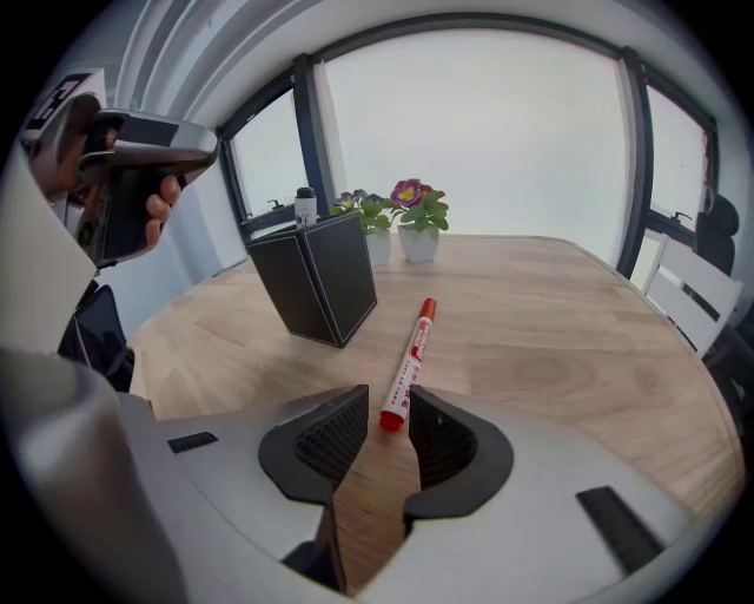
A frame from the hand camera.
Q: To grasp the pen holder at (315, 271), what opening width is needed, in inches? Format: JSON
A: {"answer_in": 4.4}
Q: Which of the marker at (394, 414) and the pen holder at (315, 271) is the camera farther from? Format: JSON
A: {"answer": "pen holder"}
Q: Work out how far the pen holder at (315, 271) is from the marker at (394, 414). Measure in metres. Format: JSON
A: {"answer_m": 0.113}
